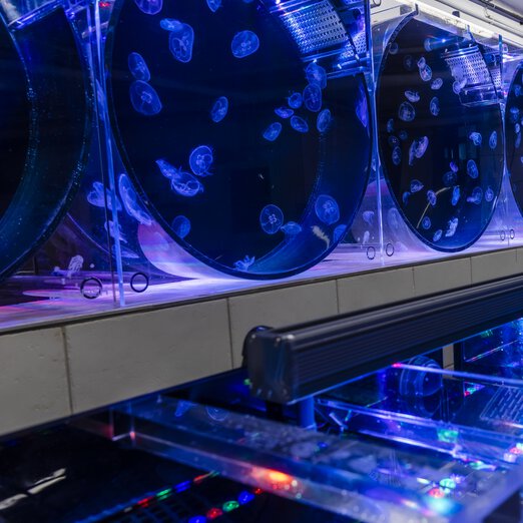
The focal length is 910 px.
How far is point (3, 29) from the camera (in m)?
2.00
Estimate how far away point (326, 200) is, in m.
2.66
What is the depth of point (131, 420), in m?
1.86
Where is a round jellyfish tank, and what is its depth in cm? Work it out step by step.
Location: (439, 134)
Opposite edges: (425, 22), (455, 250)
Apparent span = √((455 − 425)² + (250 − 22)²) = 230 px
True span ≈ 79.0 cm
Distance from the camera = focal length × true span / apparent span = 910 × 79.0 / 230 = 312.6 cm
